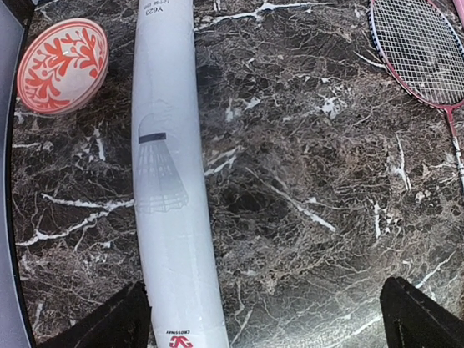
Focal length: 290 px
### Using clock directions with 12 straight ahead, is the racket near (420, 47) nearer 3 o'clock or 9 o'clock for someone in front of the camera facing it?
9 o'clock

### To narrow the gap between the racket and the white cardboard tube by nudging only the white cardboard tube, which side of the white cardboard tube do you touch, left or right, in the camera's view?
left

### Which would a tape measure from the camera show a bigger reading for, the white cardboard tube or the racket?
the racket

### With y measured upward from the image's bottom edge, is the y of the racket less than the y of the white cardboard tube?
no

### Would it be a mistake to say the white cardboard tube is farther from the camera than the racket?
yes

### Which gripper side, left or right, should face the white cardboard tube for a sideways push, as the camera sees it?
left

